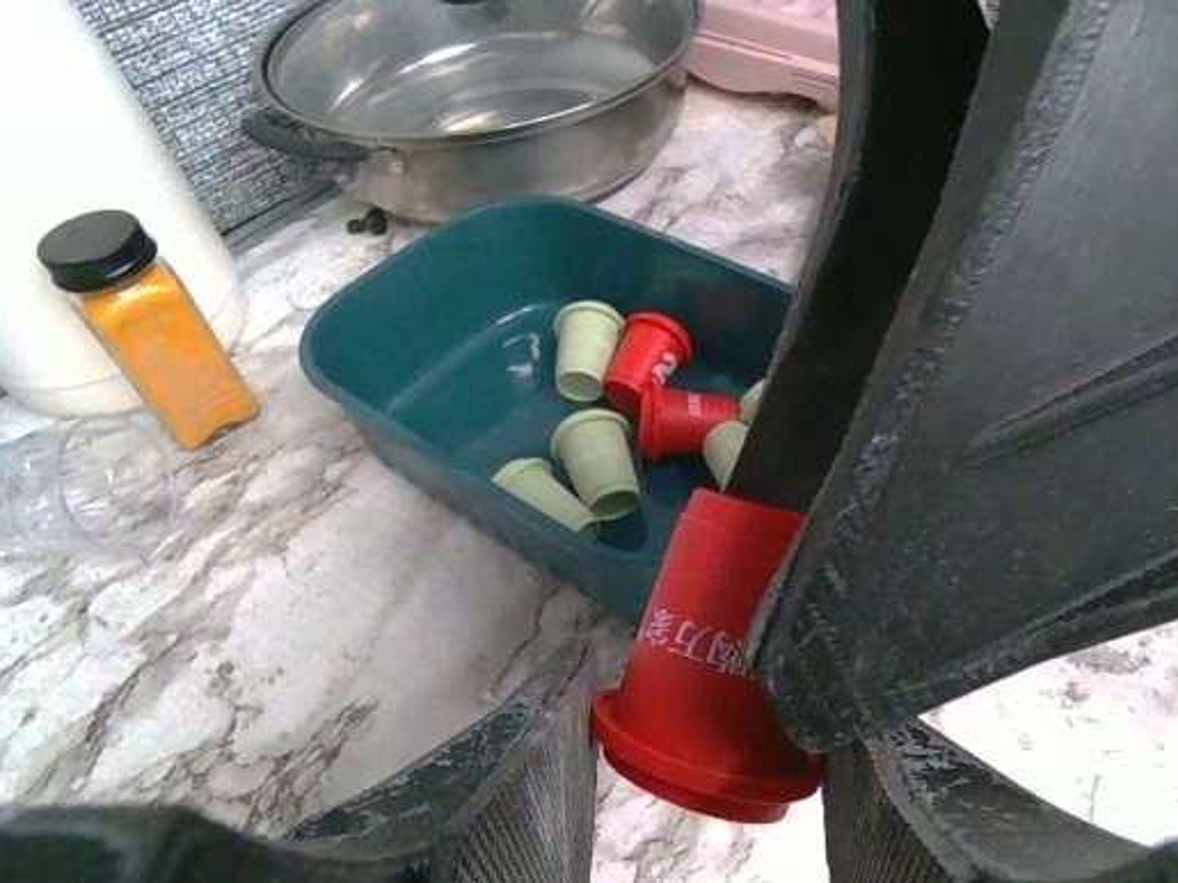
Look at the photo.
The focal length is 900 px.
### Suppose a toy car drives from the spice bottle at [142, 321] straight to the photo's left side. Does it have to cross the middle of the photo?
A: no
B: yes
A

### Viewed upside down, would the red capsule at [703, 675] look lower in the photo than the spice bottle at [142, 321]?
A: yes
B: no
B

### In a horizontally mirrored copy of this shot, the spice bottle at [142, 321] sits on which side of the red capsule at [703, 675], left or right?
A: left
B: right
B

